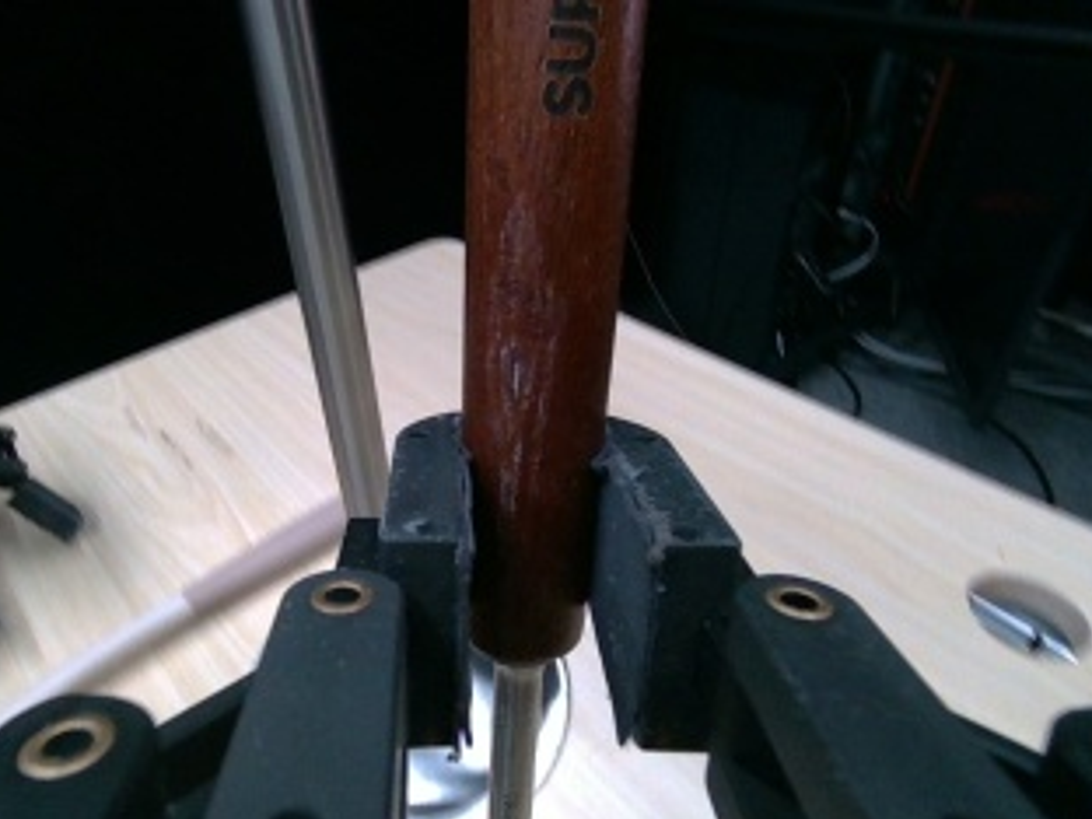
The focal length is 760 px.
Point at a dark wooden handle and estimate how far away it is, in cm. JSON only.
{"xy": [558, 47], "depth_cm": 7.2}
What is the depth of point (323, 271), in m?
0.22
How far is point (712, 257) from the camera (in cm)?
146.1
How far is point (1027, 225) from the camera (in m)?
1.20
